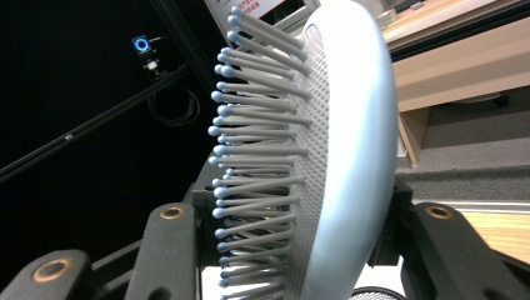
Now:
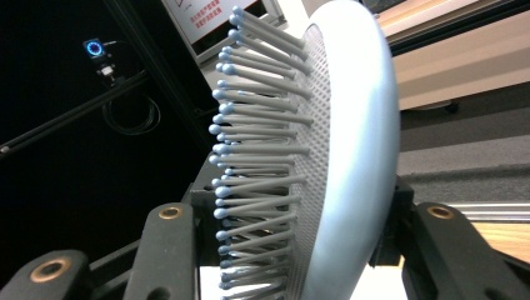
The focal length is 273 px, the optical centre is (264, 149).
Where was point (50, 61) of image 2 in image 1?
[104, 58]
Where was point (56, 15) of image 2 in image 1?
[110, 15]
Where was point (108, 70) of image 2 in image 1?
[152, 65]
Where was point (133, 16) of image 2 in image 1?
[176, 13]
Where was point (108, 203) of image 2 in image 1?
[152, 188]
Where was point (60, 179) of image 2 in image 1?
[112, 165]
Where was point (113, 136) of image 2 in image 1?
[157, 127]
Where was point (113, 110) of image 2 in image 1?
[157, 102]
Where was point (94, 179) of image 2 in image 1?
[140, 166]
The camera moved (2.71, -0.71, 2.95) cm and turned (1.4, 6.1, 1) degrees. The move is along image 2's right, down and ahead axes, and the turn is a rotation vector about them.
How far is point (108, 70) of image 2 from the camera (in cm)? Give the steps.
Same point in image 1: (152, 65)
Lens distortion: small
Without the rotation = (152, 65) rotated by (-1.4, -6.1, -1) degrees = (116, 70)
Shift in x = 116 − 108 = 8 px, too small to triangulate
Estimated depth ≈ 123.5 cm
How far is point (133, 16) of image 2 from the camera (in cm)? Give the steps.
Same point in image 1: (176, 13)
Lens distortion: small
Without the rotation = (176, 13) rotated by (-1.4, -6.1, -1) degrees = (142, 18)
Shift in x = 142 − 133 = 9 px, too small to triangulate
Estimated depth ≈ 122.4 cm
